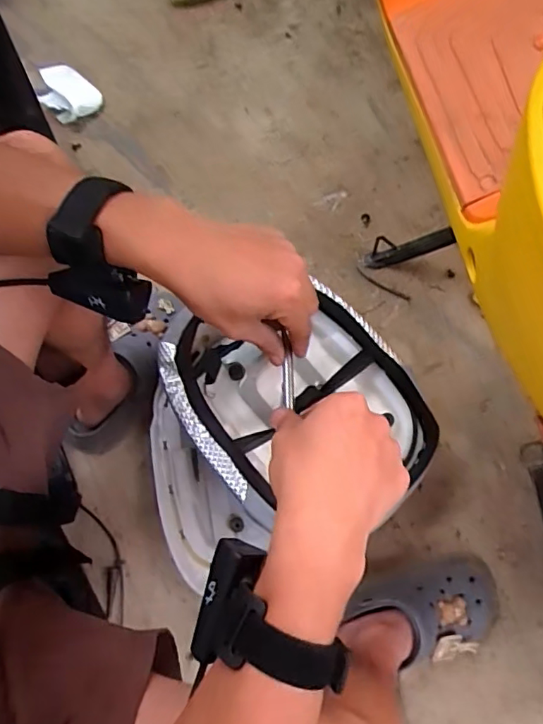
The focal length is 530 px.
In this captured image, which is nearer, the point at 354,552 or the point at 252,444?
the point at 354,552

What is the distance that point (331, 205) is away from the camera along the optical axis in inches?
36.18

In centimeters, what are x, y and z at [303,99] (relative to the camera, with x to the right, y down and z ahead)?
(6.0, -49.5, 99.0)

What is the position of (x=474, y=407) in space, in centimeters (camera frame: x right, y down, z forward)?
(31.9, 7.1, 82.4)

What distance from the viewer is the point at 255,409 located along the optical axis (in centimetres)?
71.8

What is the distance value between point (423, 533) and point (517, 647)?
0.194 metres

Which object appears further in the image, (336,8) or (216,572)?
(336,8)

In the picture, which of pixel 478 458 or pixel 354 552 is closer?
pixel 354 552

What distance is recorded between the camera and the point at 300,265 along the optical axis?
35.8cm

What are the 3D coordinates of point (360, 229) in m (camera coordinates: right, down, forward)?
(0.153, -0.228, 0.908)

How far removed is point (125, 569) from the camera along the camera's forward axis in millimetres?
741

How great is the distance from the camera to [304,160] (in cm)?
93.5

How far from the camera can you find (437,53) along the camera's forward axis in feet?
2.480

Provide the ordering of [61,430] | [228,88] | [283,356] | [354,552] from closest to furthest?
[354,552] < [283,356] < [61,430] < [228,88]

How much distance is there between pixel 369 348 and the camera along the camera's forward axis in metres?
0.695

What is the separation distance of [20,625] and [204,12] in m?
1.031

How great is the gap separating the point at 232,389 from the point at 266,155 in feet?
1.537

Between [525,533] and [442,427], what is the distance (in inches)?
7.63

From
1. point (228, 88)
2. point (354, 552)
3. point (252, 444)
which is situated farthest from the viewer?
point (228, 88)

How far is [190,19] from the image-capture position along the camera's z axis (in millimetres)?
977

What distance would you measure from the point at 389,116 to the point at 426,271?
311 mm

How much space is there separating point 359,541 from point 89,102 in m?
0.903

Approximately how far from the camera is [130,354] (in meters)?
0.752
